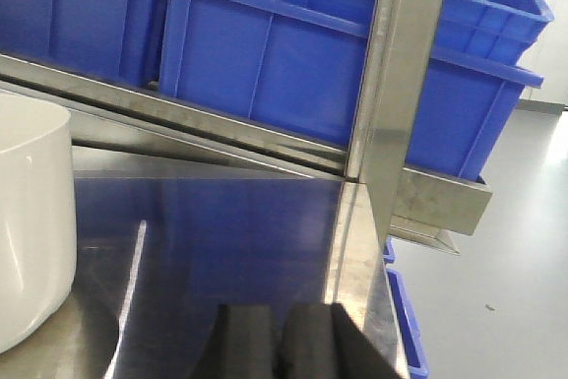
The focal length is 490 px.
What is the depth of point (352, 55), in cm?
58.5
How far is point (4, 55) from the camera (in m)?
0.576
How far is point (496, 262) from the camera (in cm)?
225.6
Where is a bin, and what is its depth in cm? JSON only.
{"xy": [9, 222], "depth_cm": 23.1}
